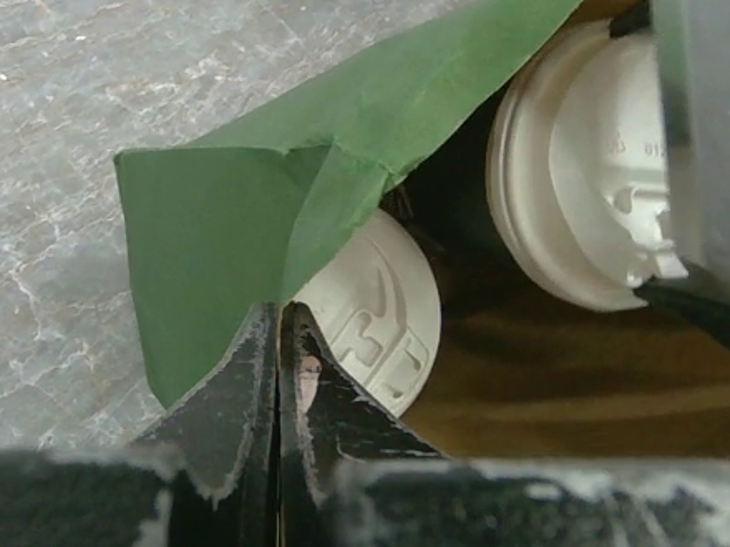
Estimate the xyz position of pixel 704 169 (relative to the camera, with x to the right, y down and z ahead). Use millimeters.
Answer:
(30, -9, 67)

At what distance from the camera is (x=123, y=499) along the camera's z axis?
3.2 centimetres

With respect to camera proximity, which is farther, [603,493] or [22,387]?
[22,387]

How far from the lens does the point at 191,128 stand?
44.0 centimetres

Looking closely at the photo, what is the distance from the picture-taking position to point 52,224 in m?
0.387

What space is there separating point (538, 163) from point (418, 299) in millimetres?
74

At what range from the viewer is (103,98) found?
1.440ft

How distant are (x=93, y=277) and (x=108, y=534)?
371 millimetres

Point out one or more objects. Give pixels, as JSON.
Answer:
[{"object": "bag", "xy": [272, 188]}]

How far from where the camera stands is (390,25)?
1.722 ft

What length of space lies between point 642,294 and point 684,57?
0.490 feet

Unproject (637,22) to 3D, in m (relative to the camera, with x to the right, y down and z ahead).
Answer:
(0.071, -0.066, 0.192)

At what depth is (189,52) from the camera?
1.554 ft

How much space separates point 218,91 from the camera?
0.461 meters

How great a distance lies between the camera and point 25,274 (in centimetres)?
37.0

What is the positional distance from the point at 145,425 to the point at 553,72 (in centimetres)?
25.0

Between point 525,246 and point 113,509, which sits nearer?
point 113,509

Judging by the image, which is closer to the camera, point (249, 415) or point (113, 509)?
point (113, 509)
